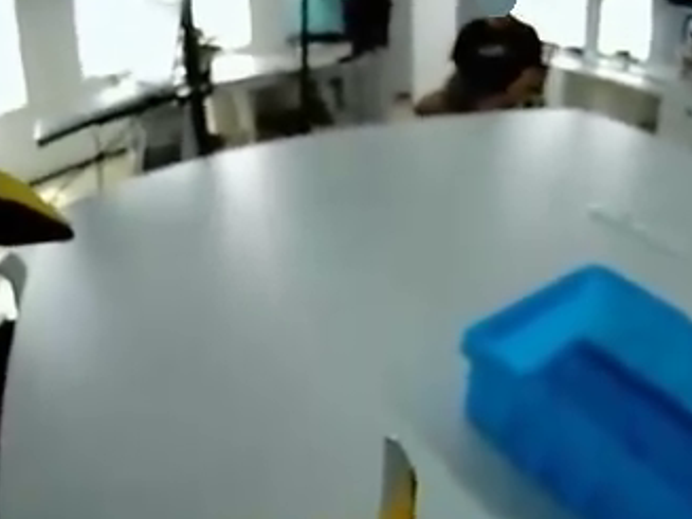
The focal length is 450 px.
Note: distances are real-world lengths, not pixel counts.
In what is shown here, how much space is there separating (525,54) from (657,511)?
86.25 inches

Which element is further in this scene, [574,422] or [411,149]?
[411,149]

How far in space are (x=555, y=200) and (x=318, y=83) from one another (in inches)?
74.79

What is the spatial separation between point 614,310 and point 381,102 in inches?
94.10

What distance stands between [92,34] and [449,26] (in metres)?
3.103

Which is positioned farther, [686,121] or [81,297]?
[686,121]

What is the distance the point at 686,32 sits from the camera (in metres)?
4.125

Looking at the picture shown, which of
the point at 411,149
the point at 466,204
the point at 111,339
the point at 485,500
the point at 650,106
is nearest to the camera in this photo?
the point at 485,500

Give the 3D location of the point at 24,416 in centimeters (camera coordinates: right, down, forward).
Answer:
(-21.7, 9.4, 22.8)

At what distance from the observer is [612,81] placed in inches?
97.20

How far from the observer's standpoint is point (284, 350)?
0.901 ft

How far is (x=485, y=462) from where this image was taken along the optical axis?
0.630ft

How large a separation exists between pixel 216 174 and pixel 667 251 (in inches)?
21.90

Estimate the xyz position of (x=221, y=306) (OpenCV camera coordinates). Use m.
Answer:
(-0.092, 0.033, 0.321)

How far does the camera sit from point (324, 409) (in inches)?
9.07

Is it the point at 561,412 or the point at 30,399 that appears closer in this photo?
the point at 561,412

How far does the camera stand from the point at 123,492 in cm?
18.5

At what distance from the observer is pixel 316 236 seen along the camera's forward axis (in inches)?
16.07

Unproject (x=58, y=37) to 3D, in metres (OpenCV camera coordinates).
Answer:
(-2.625, -2.067, 3.075)

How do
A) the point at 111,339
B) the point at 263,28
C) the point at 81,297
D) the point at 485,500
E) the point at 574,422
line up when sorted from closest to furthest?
1. the point at 574,422
2. the point at 485,500
3. the point at 111,339
4. the point at 81,297
5. the point at 263,28

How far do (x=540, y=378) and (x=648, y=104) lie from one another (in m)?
3.606

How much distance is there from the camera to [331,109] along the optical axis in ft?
7.351

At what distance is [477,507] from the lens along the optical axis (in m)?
0.172
